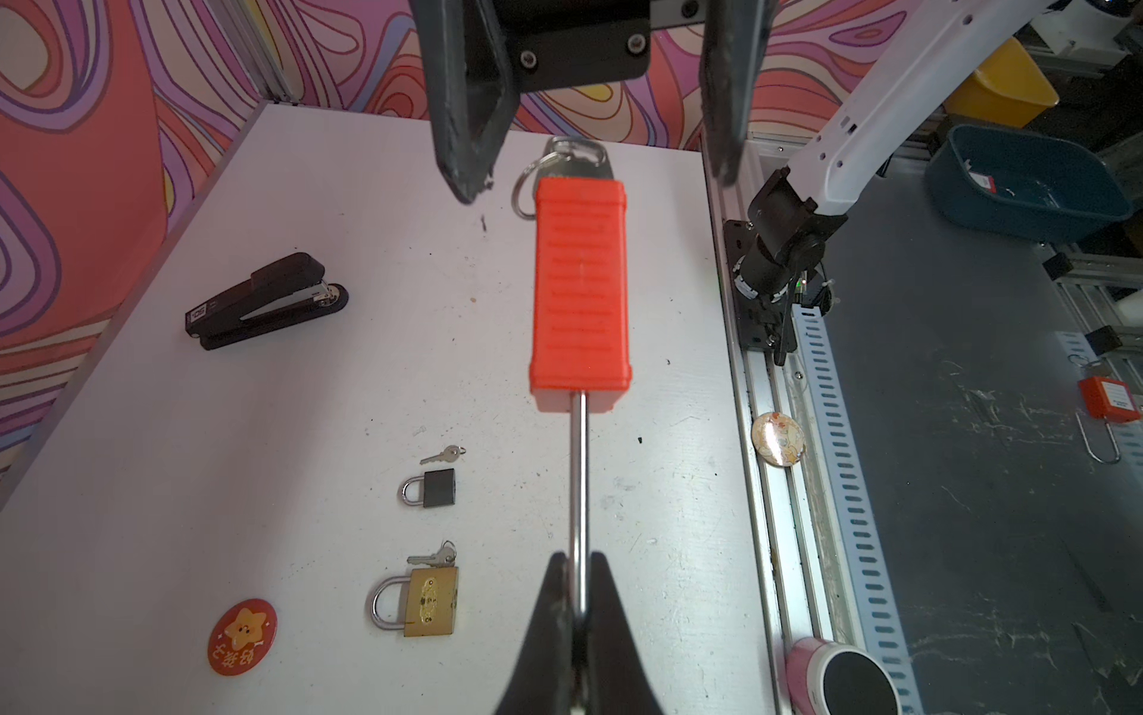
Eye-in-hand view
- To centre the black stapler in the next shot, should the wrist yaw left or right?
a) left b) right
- a) left
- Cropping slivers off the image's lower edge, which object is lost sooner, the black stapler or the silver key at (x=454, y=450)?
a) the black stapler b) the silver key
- b) the silver key
